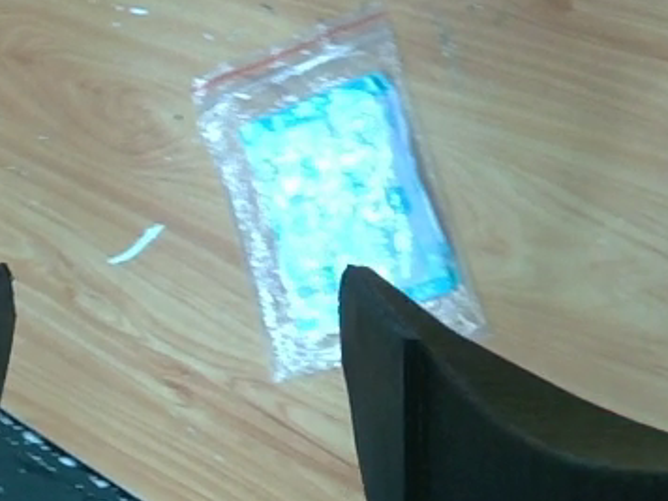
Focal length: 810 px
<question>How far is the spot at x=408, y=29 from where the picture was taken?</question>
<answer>31.2 cm</answer>
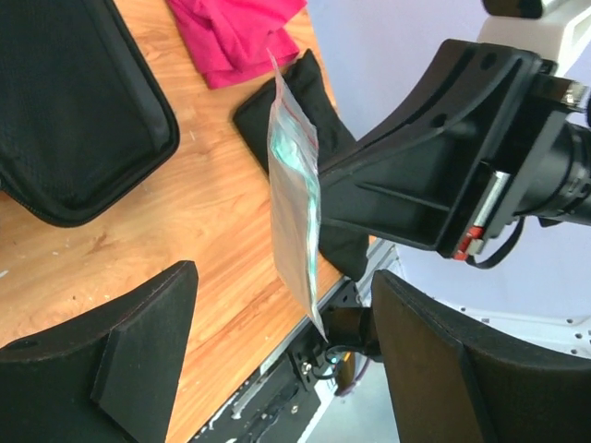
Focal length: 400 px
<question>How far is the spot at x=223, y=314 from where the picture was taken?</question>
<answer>42.7 cm</answer>
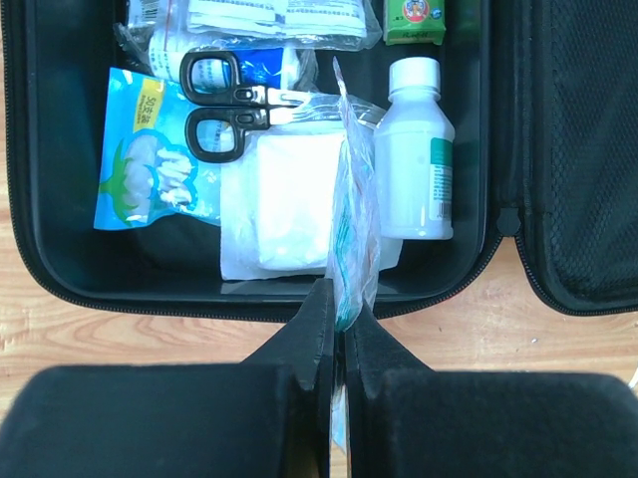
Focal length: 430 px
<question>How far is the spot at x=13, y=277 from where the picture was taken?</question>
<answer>29.8 cm</answer>
